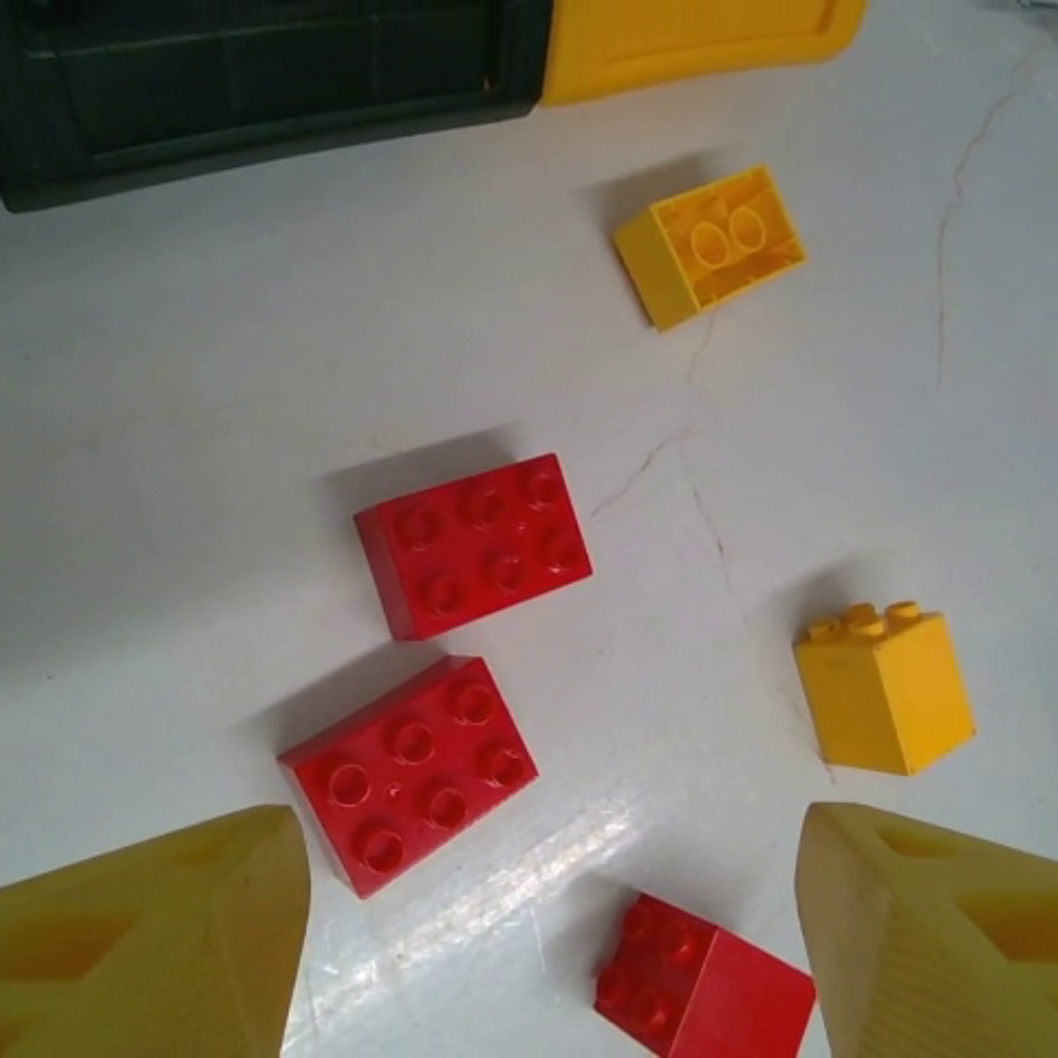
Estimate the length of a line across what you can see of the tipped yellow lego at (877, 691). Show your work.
True size ≈ 4.4 cm
Endpoints: (810, 709), (959, 669)
Size in the image = √((959 - 810)² + (709 - 669)²) = 154 px
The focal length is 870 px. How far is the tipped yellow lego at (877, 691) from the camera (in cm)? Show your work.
Distance from the camera = focal length · true size / size in the image = 870 · 4.4 / 154 = 24.9 cm
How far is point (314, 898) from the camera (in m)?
0.192
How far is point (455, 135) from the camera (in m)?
0.231
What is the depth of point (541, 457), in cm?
21.0
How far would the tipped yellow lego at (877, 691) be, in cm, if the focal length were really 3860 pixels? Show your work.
Distance from the camera = focal length · true size / size in the image = 3860 · 4.4 / 154 = 110.3 cm
